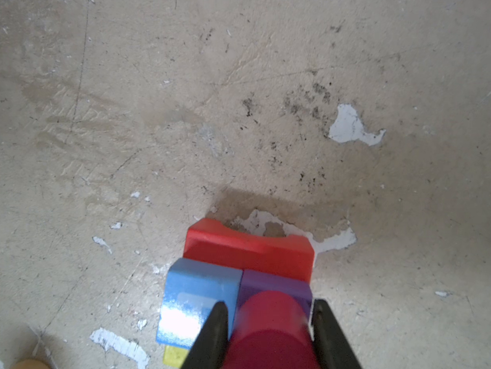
**Question:** Suppose a sound pulse were emitted from the camera. Which would it hit later, the red arch or the dark pink cylinder @ column 271, row 349?
Options: the red arch | the dark pink cylinder
**Answer:** the red arch

**Question:** If your eyes travel up the frame, which of the red arch or the dark pink cylinder @ column 271, row 349 is the final one they meet?
Options: the red arch | the dark pink cylinder
**Answer:** the red arch

**Question:** Which side of the photo, bottom or top, should a crop start from so that the dark pink cylinder @ column 271, row 349 disappears before the red arch?
Options: bottom | top
**Answer:** bottom

